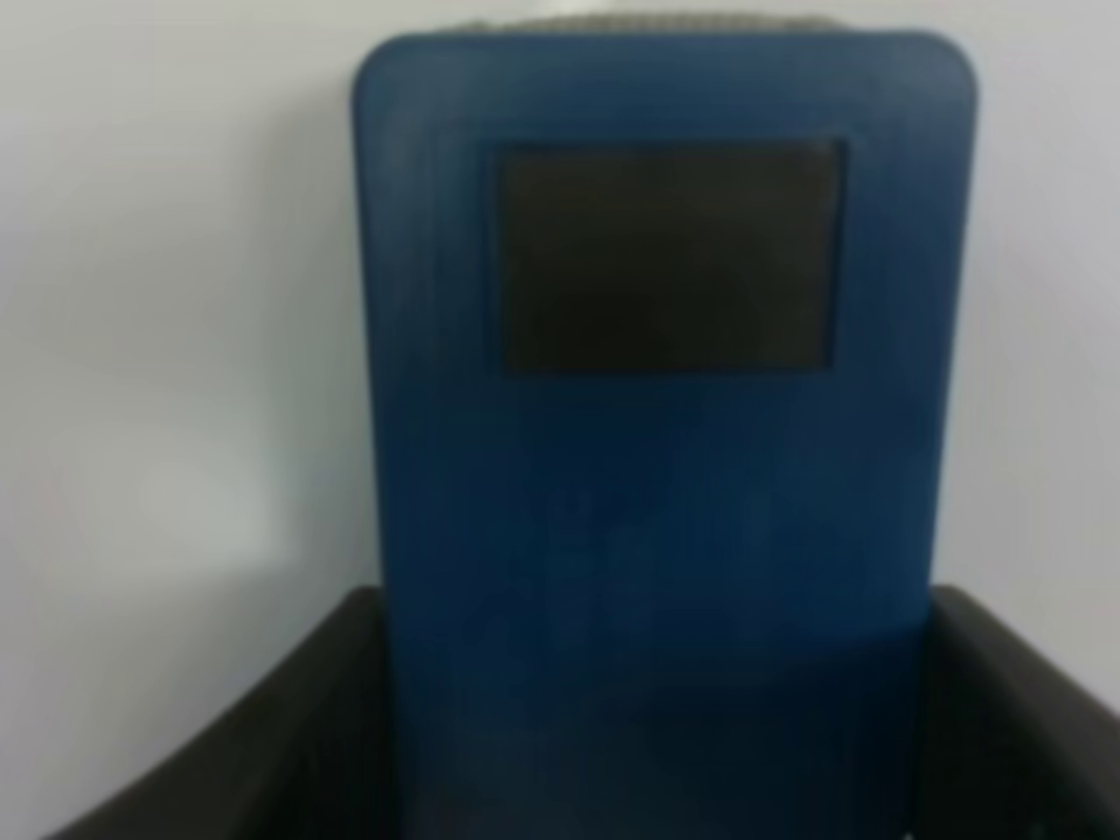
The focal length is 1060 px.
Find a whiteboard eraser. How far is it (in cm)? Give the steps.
Pixel: (665, 455)
Endpoints: (375, 435), (944, 435)
Size in the image = 944 - 375 = 569 px
Real size: about 5.2 cm
Depth = focal length * real size / size in the image = 1060 * 5.2 / 569 = 9.7 cm
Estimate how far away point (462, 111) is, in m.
0.090
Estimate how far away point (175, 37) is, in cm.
11.9
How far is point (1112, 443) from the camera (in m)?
0.131
